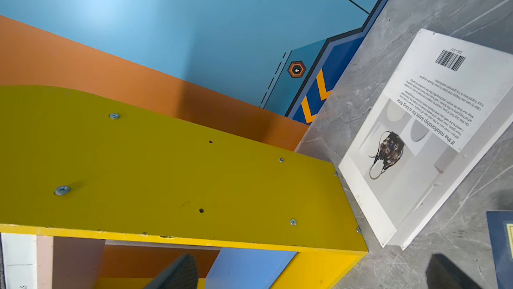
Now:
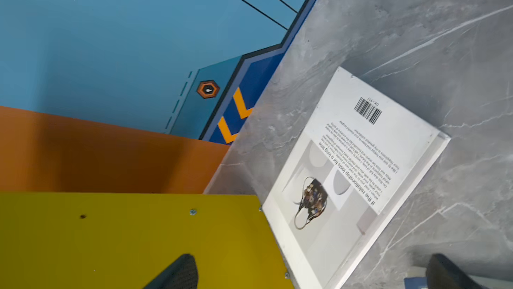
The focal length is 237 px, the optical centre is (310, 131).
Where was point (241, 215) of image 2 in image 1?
[318, 174]
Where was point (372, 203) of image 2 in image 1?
[452, 142]
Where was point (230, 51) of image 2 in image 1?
[317, 34]
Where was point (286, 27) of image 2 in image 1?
[368, 12]
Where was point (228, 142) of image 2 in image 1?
[308, 122]
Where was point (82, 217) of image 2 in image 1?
[210, 142]
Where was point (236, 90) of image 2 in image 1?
[319, 71]
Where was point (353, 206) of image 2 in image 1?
[431, 149]
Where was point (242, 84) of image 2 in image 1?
[325, 66]
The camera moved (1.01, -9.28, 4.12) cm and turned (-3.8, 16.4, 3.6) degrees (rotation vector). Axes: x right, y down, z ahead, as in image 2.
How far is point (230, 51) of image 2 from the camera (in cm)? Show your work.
Match in image 1: (317, 34)
Lens distortion: small, but non-square pixels can throw off triangulation
Estimated depth ≈ 48.2 cm
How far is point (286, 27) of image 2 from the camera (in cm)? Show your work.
Match in image 1: (368, 12)
Lens distortion: small, but non-square pixels can throw off triangulation
Estimated depth ≈ 50.2 cm
